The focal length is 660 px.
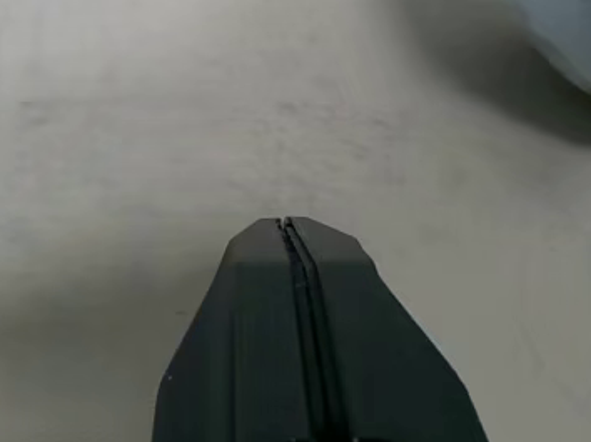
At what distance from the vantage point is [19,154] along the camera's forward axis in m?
0.149

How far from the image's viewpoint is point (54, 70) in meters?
0.170

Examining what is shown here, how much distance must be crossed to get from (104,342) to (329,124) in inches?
3.28

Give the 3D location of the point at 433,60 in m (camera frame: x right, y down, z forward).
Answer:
(0.040, -0.048, 0.198)

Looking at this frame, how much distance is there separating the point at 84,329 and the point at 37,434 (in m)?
0.022

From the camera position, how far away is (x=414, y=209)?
0.159 metres

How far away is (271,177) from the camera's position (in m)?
0.158

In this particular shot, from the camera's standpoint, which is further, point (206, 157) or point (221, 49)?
point (221, 49)

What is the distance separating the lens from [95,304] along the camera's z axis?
128 mm

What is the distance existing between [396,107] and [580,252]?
2.30 inches

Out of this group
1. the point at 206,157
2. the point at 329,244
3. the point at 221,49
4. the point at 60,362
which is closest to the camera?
the point at 329,244

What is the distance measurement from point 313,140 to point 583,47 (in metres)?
0.067

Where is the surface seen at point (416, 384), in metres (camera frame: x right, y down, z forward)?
(0.012, 0.016, 0.066)

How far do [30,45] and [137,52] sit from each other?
0.030m

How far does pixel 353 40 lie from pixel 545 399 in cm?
11.5

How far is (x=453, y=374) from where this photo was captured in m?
0.069

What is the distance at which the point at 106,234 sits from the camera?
0.140m

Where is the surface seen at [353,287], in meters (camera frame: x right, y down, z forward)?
(0.006, 0.007, 0.075)

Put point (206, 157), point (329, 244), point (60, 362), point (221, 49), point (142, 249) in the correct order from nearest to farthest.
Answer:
point (329, 244), point (60, 362), point (142, 249), point (206, 157), point (221, 49)

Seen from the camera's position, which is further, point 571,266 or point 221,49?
point 221,49

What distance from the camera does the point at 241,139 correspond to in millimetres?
165

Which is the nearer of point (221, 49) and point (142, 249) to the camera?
point (142, 249)

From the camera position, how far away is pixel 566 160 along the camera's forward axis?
0.179m
